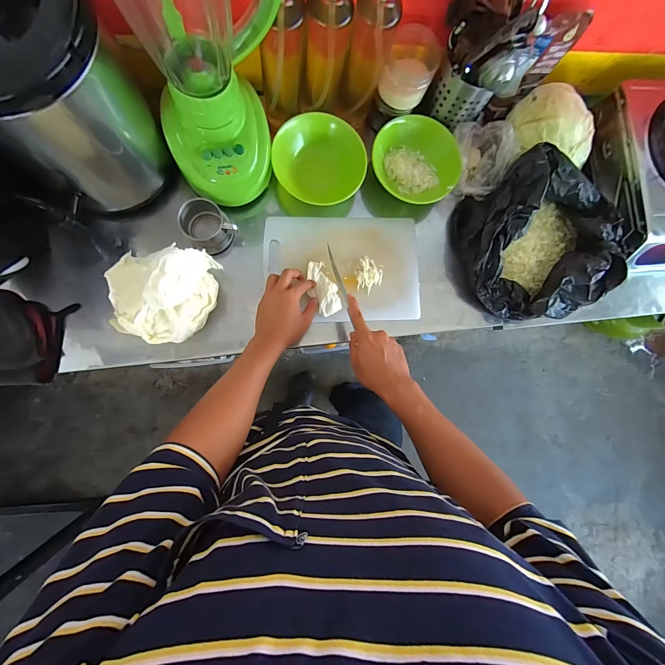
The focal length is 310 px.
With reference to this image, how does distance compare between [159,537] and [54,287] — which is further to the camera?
[54,287]

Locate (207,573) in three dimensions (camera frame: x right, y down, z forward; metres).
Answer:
(-0.084, 0.163, 0.210)

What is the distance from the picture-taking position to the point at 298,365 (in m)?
1.373

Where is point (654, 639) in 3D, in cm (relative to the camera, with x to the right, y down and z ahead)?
(22.7, 21.7, 21.9)

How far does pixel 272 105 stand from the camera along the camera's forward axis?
1.788 feet

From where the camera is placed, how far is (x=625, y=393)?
4.896 ft

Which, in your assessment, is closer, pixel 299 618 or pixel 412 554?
pixel 299 618

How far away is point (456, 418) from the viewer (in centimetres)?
143.8

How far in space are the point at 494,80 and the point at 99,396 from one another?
1561 millimetres

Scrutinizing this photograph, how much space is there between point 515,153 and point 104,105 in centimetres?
67.1

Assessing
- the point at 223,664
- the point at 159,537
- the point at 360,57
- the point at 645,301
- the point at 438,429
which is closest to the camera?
the point at 223,664

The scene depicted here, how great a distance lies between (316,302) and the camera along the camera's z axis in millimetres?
580

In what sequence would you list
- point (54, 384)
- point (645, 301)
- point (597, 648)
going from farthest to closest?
point (54, 384) > point (645, 301) > point (597, 648)

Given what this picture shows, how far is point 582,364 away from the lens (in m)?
1.485

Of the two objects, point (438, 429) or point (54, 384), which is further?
point (54, 384)

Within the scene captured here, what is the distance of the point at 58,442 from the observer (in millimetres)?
1236

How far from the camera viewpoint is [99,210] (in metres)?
0.548

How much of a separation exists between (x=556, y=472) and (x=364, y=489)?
1.600m

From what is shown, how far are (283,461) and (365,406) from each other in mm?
410

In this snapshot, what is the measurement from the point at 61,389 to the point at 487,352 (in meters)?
1.827

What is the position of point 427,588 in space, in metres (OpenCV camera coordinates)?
(0.061, 0.165, 0.200)

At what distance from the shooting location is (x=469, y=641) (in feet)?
0.574

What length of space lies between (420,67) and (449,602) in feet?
2.288
